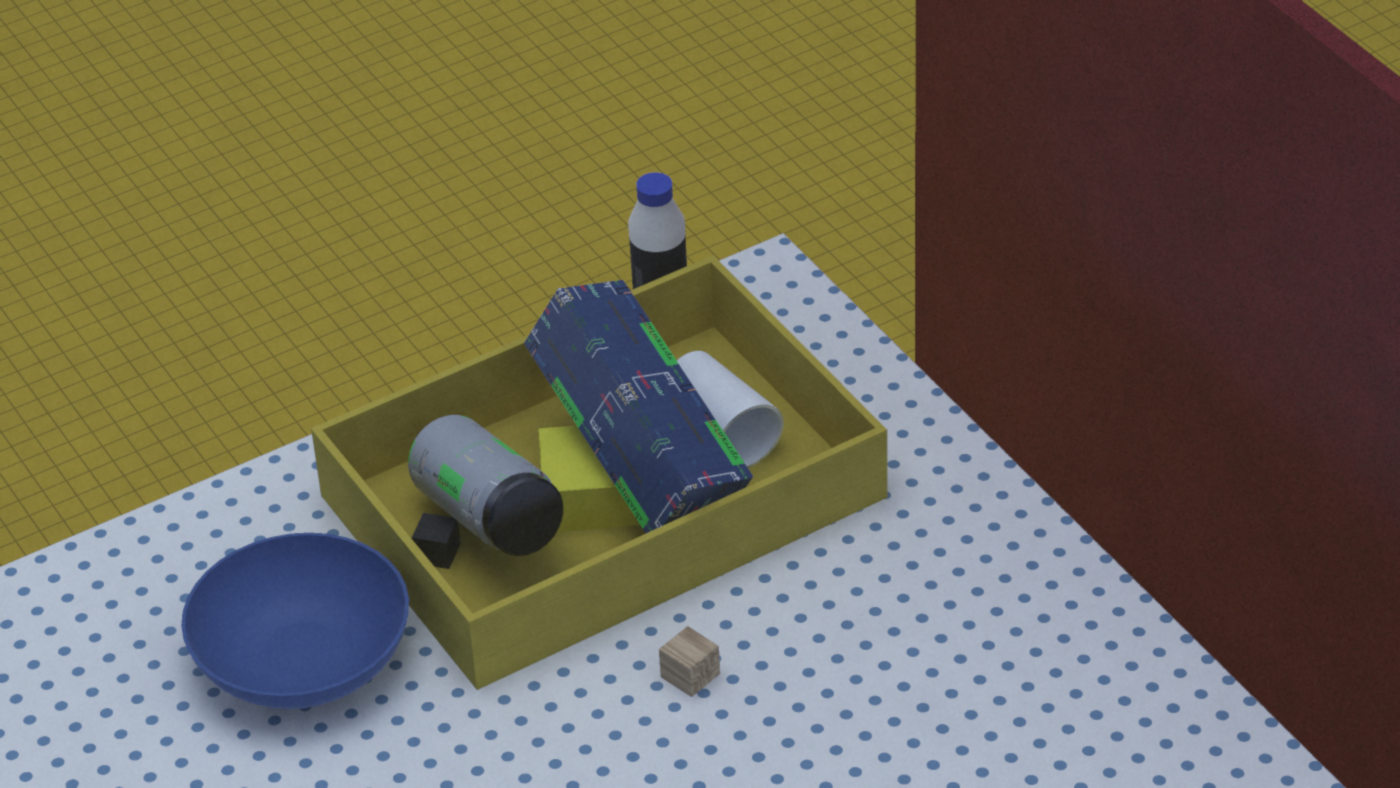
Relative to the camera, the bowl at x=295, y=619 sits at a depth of 2.85m.
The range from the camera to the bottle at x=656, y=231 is 3.04m.
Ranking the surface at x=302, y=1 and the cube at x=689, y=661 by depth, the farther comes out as the surface at x=302, y=1.
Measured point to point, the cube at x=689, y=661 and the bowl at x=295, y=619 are 0.32m apart.
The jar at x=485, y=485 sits 2.81m from the camera.
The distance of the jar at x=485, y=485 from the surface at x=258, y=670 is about 0.23m.
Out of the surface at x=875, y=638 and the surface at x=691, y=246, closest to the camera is the surface at x=875, y=638.
